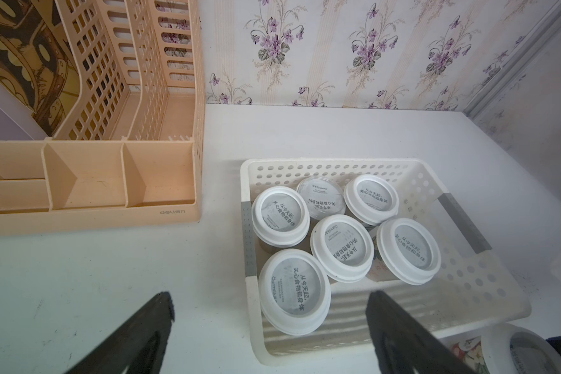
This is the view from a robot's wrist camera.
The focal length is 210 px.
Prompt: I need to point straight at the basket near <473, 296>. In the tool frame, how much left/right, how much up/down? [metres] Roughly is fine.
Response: It's 0.25 metres right and 0.15 metres down.

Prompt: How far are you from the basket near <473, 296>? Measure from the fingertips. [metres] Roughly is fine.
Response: Around 0.32 metres to the basket near <473, 296>.

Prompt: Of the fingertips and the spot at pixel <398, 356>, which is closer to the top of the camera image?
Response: The fingertips are nearer the top of the camera image than the spot at pixel <398, 356>.

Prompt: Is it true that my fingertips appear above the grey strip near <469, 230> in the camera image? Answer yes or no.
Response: No.

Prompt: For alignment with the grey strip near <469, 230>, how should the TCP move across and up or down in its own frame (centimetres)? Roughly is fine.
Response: It's 25 centimetres right and 9 centimetres down.

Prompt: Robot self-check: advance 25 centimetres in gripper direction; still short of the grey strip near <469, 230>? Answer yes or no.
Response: no

